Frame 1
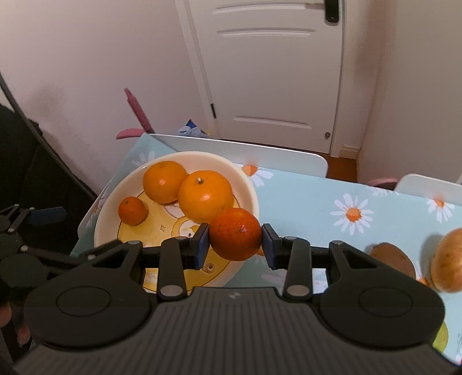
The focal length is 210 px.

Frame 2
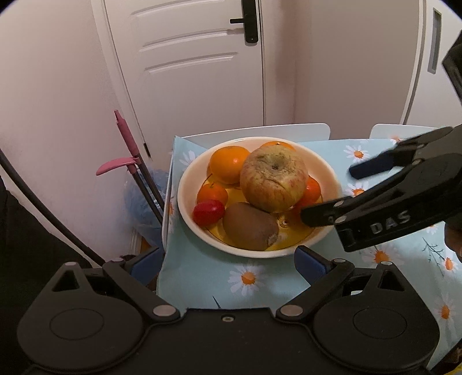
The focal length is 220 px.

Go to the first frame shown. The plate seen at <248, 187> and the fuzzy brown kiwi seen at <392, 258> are 0.169 metres apart.
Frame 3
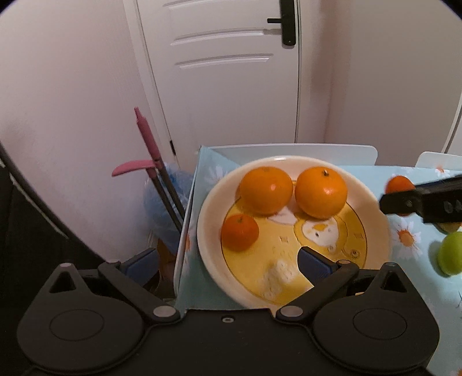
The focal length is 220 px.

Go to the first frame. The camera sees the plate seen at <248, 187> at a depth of 0.233 metres.
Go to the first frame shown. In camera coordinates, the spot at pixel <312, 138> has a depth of 1.254 metres.
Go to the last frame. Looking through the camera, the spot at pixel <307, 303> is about 0.064 metres away.
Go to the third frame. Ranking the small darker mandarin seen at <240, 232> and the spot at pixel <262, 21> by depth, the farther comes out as the spot at pixel <262, 21>.
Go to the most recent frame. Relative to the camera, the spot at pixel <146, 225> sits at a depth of 1.060 metres.
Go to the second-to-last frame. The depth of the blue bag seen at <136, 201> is 0.875 metres.
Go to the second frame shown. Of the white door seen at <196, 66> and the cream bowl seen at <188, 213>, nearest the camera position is the cream bowl.
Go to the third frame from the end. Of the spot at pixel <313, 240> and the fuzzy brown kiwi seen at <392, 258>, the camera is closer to the fuzzy brown kiwi seen at <392, 258>.
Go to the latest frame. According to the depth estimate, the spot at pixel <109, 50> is 0.636 metres from the camera.
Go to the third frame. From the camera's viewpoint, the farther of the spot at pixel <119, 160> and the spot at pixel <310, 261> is the spot at pixel <119, 160>.
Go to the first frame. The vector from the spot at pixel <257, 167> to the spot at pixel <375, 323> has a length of 0.258 metres.
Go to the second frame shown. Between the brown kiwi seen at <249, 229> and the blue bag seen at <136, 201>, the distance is 0.790 metres.
